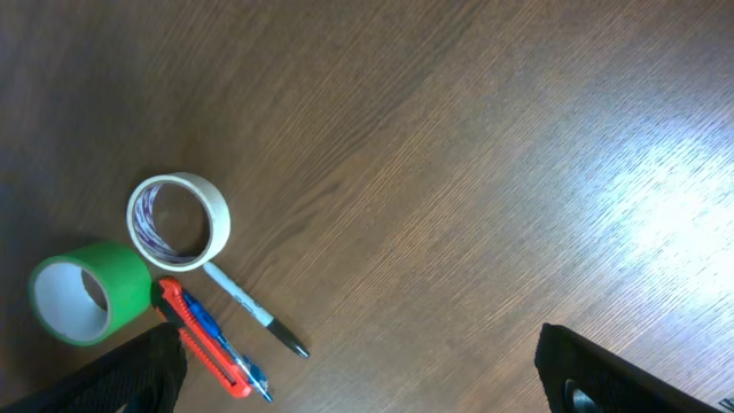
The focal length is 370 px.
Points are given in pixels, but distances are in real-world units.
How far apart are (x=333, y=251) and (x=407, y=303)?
84mm

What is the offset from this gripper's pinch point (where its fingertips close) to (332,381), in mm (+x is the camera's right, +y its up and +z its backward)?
(-32, -143, -279)

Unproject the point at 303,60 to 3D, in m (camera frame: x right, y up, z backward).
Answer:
(-0.051, 0.123, -0.315)

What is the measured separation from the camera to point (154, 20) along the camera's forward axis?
0.326 m

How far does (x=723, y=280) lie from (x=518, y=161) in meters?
0.192

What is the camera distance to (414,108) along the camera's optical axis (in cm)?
31.0

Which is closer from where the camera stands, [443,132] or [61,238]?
[443,132]

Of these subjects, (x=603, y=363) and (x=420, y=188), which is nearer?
(x=603, y=363)

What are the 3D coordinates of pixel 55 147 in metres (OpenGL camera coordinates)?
(-0.307, 0.058, -0.367)

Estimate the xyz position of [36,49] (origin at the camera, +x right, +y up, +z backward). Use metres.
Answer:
(-0.310, 0.147, -0.349)

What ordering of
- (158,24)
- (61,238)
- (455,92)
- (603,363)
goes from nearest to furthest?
(603,363), (455,92), (158,24), (61,238)

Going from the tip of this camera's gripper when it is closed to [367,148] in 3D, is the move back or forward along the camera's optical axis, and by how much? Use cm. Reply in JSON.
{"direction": "forward", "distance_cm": 22.7}

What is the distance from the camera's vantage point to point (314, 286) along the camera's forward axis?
1.165 ft

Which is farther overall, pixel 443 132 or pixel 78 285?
pixel 78 285

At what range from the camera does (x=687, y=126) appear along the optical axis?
0.283 m

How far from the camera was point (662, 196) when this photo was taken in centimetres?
29.5

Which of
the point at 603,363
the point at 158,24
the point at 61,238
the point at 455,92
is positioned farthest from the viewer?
the point at 61,238

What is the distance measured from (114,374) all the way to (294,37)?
0.299 metres

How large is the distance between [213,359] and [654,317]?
1.367 feet

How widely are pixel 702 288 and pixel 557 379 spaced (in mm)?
323

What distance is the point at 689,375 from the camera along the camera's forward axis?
1.052 feet

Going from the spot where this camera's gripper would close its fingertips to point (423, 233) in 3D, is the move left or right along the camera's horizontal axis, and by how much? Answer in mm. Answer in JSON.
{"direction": "right", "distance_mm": 53}

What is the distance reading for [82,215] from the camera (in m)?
0.378

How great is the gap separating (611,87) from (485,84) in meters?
0.095

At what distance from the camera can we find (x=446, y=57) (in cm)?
29.8

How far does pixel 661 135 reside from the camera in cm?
28.7

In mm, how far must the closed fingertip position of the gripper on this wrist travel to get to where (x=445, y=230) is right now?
243
